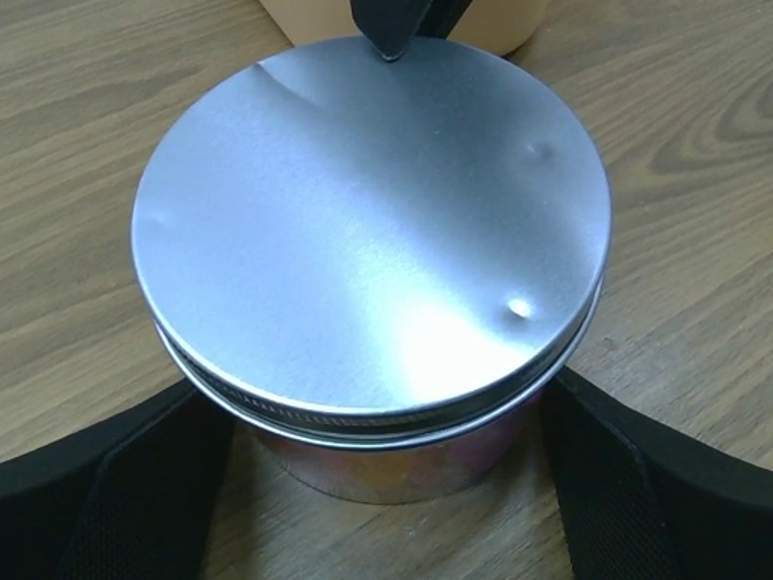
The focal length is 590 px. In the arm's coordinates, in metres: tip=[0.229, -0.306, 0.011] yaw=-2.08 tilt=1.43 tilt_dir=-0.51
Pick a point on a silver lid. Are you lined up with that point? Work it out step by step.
Silver lid: pixel (369, 236)
Spot straight below the gripper: (386, 376)
Gap right in the picture ≈ 0.000 m
Gap up in the picture ≈ -0.004 m
Picture right, in the arm's axes = (cos(yaw), sin(yaw)) = (cos(-2.08), sin(-2.08)) = (-0.487, -0.873)
Picture up, in the arm's axes = (-sin(yaw), cos(yaw)) = (0.873, -0.487)
Move = gap right · picture right + gap up · picture up = 0.000 · (-0.487, -0.873) + (-0.004) · (0.873, -0.487) = (-0.003, 0.002) m
Goal = tip + move = (0.229, -0.306) + (-0.003, 0.002) = (0.226, -0.304) m
Length of the move = √((-0.003)² + 0.002²) = 0.004 m
Lined up (within 0.02 m)? 0.004 < 0.02, so yes
